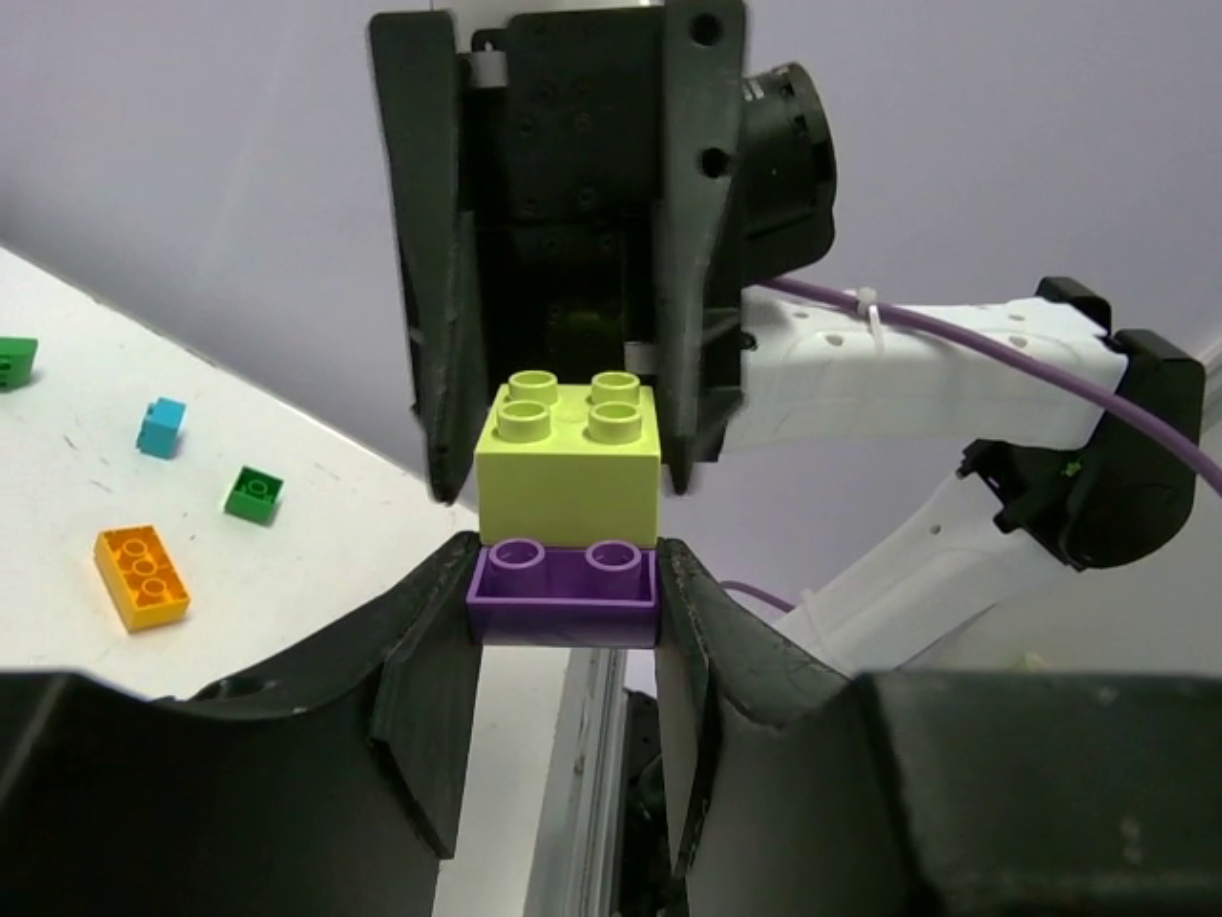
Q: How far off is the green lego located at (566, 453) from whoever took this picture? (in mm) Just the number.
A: 128
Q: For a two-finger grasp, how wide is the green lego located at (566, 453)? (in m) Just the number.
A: 0.032
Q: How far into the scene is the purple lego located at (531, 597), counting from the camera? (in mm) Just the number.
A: 126
